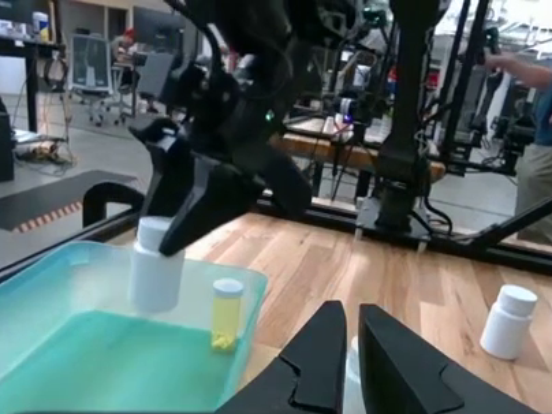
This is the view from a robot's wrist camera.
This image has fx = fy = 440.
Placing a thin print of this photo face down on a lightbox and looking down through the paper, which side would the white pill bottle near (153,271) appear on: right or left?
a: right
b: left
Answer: a
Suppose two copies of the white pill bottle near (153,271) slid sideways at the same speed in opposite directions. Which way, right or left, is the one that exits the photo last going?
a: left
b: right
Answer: b
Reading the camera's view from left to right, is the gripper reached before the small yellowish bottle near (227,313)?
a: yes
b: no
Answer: b
